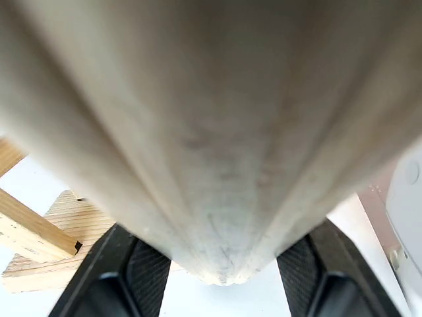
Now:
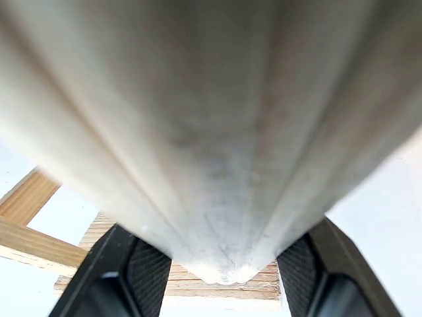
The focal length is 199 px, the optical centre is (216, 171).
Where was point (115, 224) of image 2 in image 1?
on the gripper
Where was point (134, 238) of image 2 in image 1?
on the gripper
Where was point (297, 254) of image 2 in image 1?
on the gripper
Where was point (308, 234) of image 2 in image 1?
on the gripper
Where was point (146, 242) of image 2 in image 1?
on the gripper
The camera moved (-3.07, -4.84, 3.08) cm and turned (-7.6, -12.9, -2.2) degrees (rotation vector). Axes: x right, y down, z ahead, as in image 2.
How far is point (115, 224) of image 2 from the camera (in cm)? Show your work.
Match in image 1: it moves with the camera, so can't triangulate
Estimated depth: about 6.7 cm
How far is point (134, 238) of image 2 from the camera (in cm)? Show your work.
Match in image 1: it moves with the camera, so can't triangulate
Estimated depth: about 6.1 cm
